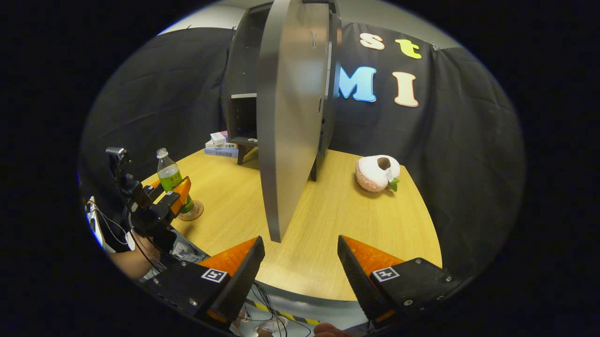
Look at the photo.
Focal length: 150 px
more remote of pixel (283, 247) and pixel (354, 74): pixel (354, 74)
depth at pixel (201, 110): 847 millimeters
measured depth of pixel (265, 212): 375 millimeters
pixel (423, 195) range from camera: 713 millimeters
pixel (189, 140) depth from viewpoint: 906 millimeters
pixel (242, 263) depth value: 87 millimeters
pixel (354, 74) → pixel (265, 212) length: 950 millimeters
